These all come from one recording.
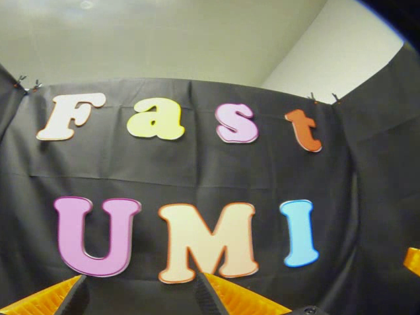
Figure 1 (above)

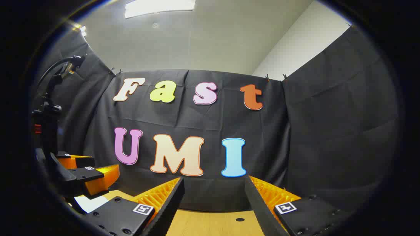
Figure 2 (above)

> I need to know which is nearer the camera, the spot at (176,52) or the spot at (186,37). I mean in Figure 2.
the spot at (186,37)
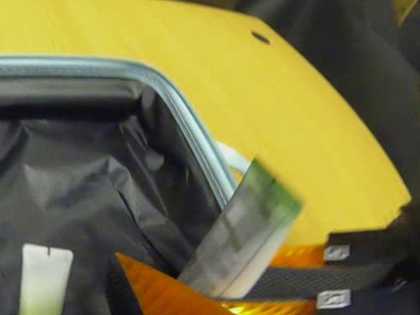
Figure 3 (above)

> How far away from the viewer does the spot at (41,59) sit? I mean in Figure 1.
~1.570 m
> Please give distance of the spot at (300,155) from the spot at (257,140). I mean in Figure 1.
~0.226 m
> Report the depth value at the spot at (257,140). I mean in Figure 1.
~0.889 m
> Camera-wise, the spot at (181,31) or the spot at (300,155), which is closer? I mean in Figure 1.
the spot at (300,155)
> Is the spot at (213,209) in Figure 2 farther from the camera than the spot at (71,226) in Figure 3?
yes
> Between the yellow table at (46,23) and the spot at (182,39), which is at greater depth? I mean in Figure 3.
the spot at (182,39)
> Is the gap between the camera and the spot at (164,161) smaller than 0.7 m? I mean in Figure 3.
yes
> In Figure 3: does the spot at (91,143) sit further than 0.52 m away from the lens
no
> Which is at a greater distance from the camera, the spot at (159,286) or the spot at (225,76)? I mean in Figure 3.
the spot at (225,76)
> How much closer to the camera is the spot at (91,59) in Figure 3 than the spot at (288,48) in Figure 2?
0.959 m
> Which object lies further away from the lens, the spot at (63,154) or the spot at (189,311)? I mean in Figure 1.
the spot at (63,154)
